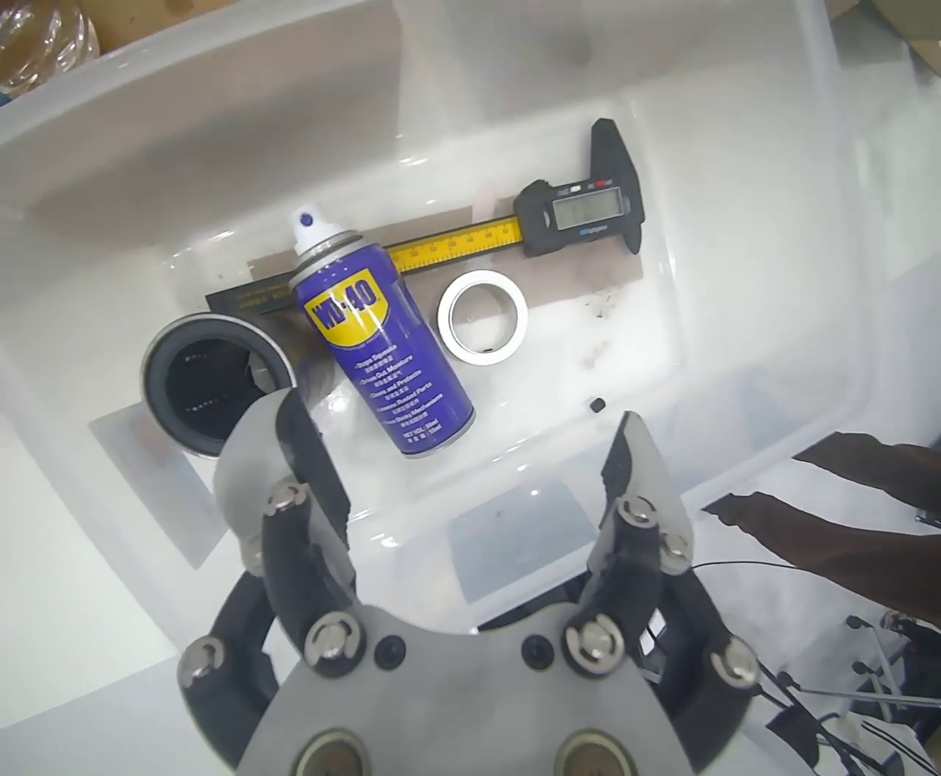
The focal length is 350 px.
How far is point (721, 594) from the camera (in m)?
1.270
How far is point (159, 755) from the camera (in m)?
0.206
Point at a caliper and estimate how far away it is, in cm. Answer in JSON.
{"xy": [588, 208], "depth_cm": 18.3}
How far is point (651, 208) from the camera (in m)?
0.208
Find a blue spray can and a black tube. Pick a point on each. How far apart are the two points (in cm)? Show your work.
Blue spray can: pixel (376, 344), depth ≈ 13.2 cm
Black tube: pixel (210, 383), depth ≈ 13.3 cm
Offset across the image ≈ 6.7 cm
Depth offset = 13.3 - 13.2 = 0.1 cm
Total distance = √(offset across the image² + depth offset²) = √(6.7² + 0.1²) = 6.7 cm
